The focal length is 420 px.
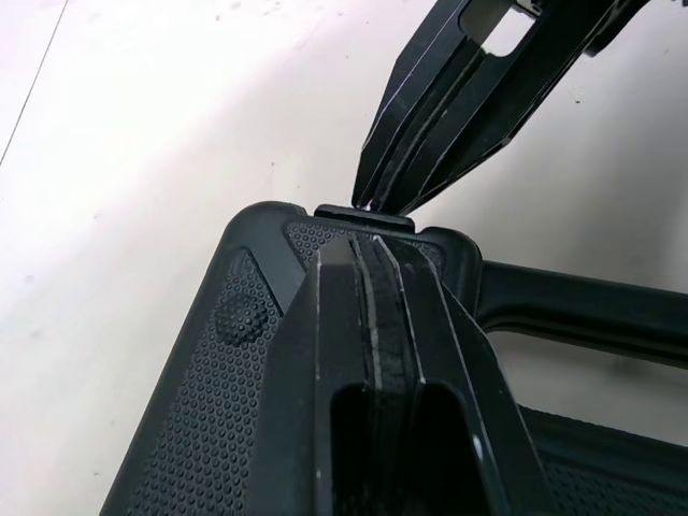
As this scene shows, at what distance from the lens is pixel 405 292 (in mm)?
67

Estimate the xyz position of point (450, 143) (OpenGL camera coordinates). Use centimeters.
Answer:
(2.6, 2.8, -10.3)

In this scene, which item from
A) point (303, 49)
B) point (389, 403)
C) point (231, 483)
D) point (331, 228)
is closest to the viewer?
point (389, 403)

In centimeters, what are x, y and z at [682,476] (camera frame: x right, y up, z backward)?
(6.0, -3.9, -7.3)

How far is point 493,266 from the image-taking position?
0.340 feet

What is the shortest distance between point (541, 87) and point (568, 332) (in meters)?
0.058

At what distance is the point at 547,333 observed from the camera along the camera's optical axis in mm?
102

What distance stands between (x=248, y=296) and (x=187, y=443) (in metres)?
0.033

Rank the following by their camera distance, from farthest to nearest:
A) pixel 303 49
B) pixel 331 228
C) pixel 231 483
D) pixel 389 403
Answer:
pixel 303 49 → pixel 331 228 → pixel 231 483 → pixel 389 403

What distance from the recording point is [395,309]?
0.211ft

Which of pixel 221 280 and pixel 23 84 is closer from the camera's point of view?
pixel 221 280

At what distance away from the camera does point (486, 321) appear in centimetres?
10.0

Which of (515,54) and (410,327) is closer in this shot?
(410,327)

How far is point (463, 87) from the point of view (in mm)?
101

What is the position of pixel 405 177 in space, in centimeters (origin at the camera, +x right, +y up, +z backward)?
(1.6, 2.1, -11.2)

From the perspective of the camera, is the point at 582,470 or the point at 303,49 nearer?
the point at 582,470

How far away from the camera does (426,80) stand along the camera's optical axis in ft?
0.345

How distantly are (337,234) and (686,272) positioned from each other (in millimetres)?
122

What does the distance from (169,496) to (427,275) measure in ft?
0.208

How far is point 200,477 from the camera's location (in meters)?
0.080

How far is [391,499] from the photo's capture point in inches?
2.38

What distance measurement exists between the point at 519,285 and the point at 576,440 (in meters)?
0.037
